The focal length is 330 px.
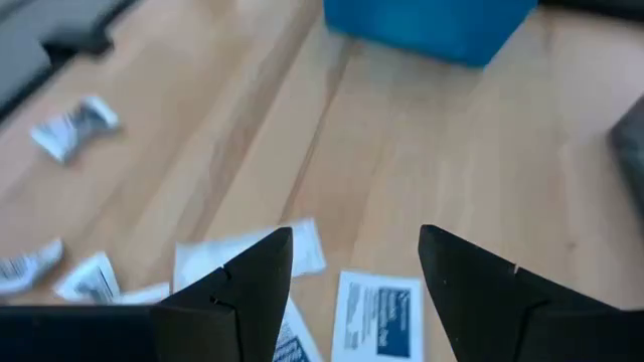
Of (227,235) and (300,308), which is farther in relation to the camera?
(227,235)

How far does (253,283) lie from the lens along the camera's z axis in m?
0.07

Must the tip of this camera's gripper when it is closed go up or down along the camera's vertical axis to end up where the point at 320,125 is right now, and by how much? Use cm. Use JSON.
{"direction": "up", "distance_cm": 6.4}

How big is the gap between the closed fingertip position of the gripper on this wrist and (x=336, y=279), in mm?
98

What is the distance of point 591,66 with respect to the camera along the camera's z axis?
321 millimetres

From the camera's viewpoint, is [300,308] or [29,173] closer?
[300,308]

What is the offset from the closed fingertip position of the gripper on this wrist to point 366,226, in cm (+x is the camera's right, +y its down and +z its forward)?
(1.8, 1.2, 10.9)

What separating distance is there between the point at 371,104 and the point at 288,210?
0.396ft

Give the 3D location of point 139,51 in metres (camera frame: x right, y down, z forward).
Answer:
(-0.169, -0.119, 0.295)

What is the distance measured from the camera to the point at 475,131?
0.27 meters

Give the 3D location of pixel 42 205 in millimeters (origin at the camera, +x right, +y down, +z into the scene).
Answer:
(-185, 16, 212)

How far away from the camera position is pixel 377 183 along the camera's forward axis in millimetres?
236

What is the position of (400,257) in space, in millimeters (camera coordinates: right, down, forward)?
(49, 49, 208)

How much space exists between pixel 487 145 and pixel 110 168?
0.28 metres

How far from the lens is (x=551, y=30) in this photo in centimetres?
35.0

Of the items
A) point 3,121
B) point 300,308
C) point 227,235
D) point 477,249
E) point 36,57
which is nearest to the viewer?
point 477,249

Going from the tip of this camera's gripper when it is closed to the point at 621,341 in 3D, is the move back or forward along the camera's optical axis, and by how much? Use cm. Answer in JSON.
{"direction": "back", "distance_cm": 6.8}

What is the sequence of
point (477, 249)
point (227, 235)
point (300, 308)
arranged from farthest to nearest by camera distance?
point (227, 235) → point (300, 308) → point (477, 249)

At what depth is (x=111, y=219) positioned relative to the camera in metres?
0.21

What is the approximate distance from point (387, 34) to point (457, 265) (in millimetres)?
279

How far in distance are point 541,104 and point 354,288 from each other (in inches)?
9.45

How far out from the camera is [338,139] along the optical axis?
0.26 meters

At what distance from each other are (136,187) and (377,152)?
0.17 meters

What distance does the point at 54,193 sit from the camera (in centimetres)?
21.7

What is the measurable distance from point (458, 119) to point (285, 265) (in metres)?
0.23

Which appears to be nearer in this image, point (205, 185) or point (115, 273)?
point (115, 273)

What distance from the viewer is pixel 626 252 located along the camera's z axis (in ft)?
0.72
